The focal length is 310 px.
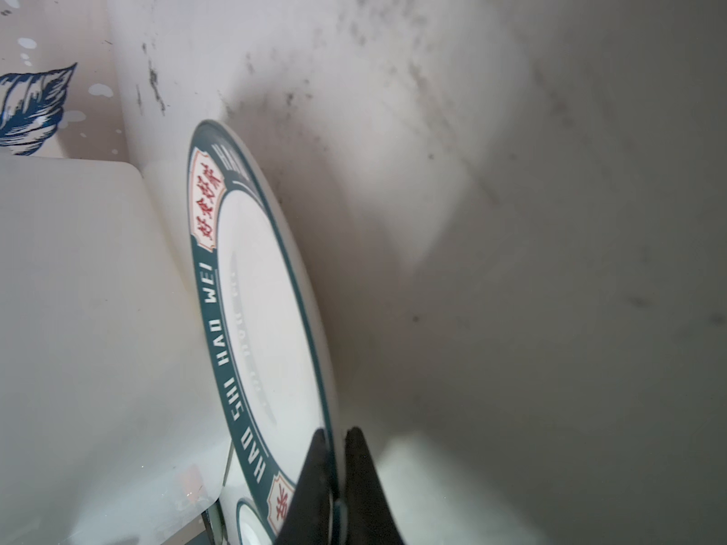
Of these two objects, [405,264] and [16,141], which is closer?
[405,264]

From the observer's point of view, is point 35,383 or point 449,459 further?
point 35,383

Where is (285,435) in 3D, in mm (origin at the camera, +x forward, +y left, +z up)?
(154, 40, -77)

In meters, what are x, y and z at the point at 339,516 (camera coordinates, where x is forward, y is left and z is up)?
(0.073, 0.006, -0.054)

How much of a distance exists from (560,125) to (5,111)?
23.97 inches

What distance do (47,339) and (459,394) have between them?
27.3cm

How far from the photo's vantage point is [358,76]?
0.079m

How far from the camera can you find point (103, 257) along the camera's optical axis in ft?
0.876

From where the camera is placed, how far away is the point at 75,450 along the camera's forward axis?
17.5cm

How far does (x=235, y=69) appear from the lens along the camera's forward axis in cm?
13.1

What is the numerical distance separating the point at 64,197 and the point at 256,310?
0.983 ft

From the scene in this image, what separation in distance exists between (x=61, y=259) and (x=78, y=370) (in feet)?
0.350

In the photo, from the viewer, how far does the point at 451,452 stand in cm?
8.5

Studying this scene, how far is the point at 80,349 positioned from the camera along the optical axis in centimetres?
20.7

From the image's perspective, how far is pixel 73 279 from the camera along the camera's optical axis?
237mm

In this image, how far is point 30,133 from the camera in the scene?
38.6cm
